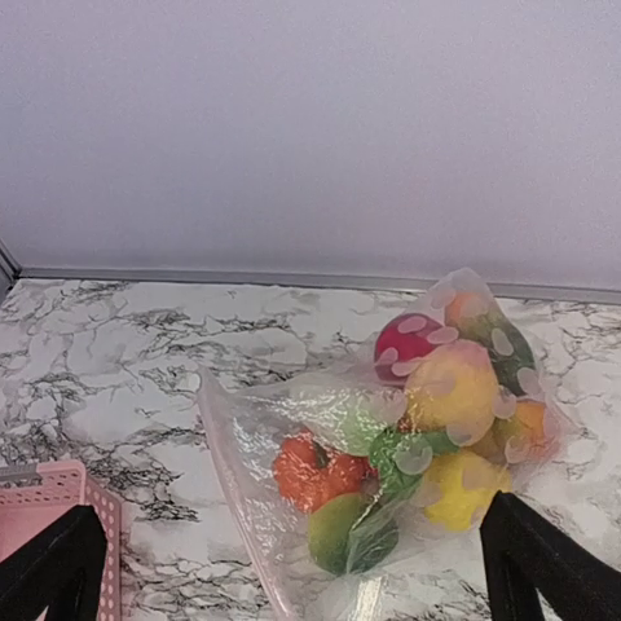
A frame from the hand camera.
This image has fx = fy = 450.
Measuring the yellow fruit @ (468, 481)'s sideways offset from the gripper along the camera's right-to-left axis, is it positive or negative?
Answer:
negative
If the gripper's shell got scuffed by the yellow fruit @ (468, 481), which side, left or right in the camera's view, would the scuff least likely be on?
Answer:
left
